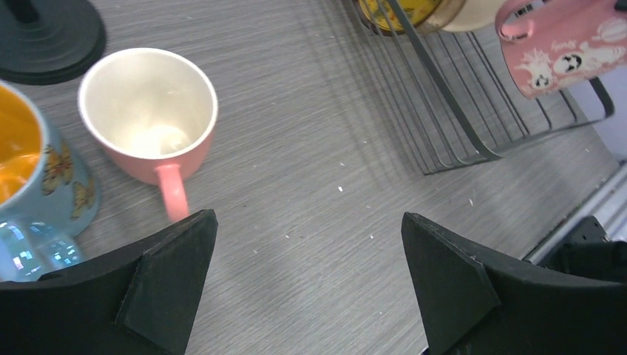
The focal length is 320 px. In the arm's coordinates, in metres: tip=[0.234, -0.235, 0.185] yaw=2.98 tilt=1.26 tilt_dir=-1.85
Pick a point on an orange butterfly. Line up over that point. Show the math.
Orange butterfly: pixel (59, 166)
Going straight down, the gripper lands at: (247, 260)
Gap right in the picture ≈ -0.127 m
Gap up in the picture ≈ 0.036 m
Picture right, in the arm's axes = (cos(yaw), sin(yaw)) = (cos(2.98), sin(2.98)) = (-0.987, 0.161)
Picture up, in the arm's axes = (-sin(yaw), cos(yaw)) = (-0.161, -0.987)
Move = gap right · picture right + gap up · picture up = -0.127 · (-0.987, 0.161) + 0.036 · (-0.161, -0.987) = (0.120, -0.056) m
Target = tip + move = (0.234, -0.235) + (0.120, -0.056) = (0.354, -0.291) m
Length of the move = √(0.120² + (-0.056)²) = 0.132 m
Lined up before moving (within 0.02 m)? 0.132 ≥ 0.02, so no
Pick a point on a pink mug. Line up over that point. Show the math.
Pink mug: pixel (146, 92)
Going straight down, the gripper lands at: (247, 260)
Gap right in the picture ≈ -0.098 m
Gap up in the picture ≈ 0.114 m
Picture right, in the arm's axes = (cos(yaw), sin(yaw)) = (cos(2.98), sin(2.98)) = (-0.987, 0.161)
Picture up, in the arm's axes = (-sin(yaw), cos(yaw)) = (-0.161, -0.987)
Move = gap right · picture right + gap up · picture up = -0.098 · (-0.987, 0.161) + 0.114 · (-0.161, -0.987) = (0.078, -0.128) m
Target = tip + move = (0.234, -0.235) + (0.078, -0.128) = (0.312, -0.363) m
Length of the move = √(0.078² + (-0.128)²) = 0.150 m
Lined up before moving (within 0.02 m)? 0.150 ≥ 0.02, so no
